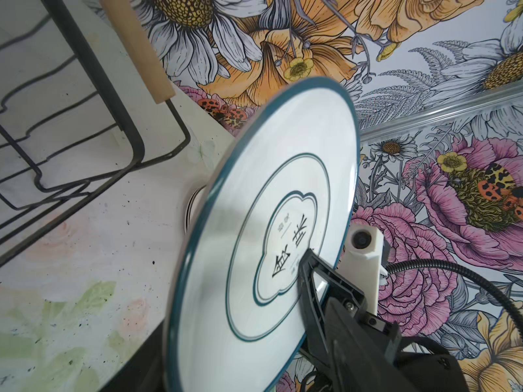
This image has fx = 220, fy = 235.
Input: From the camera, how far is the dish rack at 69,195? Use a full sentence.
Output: Along the camera's viewing axis, the dish rack at 69,195 is 273mm out.
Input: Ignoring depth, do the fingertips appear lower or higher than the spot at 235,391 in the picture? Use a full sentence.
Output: The fingertips are higher in the picture.
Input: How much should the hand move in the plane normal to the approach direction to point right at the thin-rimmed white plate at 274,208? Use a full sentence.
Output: To line the gripper up with the thin-rimmed white plate at 274,208 in its own frame, it should move 9mm to the right and 31mm up.
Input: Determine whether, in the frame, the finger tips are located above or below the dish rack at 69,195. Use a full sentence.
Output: The finger tips appear below the dish rack at 69,195 in the frame.
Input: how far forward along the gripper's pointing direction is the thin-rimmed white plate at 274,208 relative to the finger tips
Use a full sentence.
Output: Counting only the direction the gripper points, the thin-rimmed white plate at 274,208 is ahead of the jaw tips by 31mm.
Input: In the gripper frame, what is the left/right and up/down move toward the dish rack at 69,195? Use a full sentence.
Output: The alignment correction needed for the dish rack at 69,195 in the end effector's frame is 231mm to the left and 41mm down.
